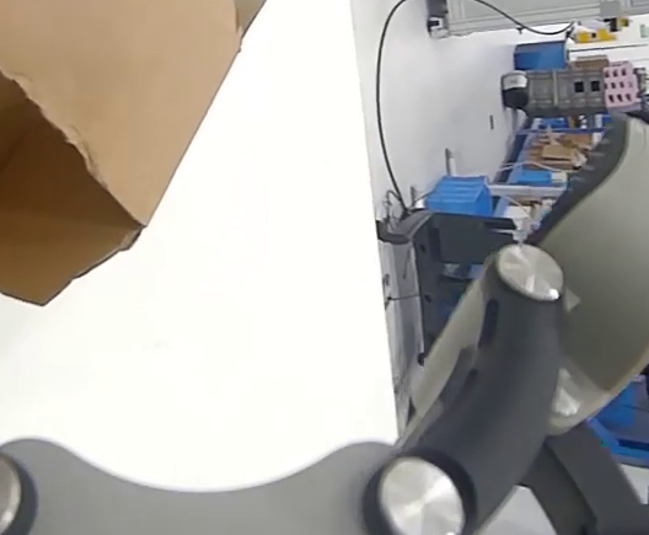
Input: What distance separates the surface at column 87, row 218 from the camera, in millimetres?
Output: 192 millimetres
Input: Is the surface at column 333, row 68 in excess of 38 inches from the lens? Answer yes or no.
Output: no
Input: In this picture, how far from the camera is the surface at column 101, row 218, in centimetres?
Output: 19.2 centimetres
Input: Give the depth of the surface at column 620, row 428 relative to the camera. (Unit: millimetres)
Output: 3146 millimetres
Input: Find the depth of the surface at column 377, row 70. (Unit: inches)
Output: 94.9 inches
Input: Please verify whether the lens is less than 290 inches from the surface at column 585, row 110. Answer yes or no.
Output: yes
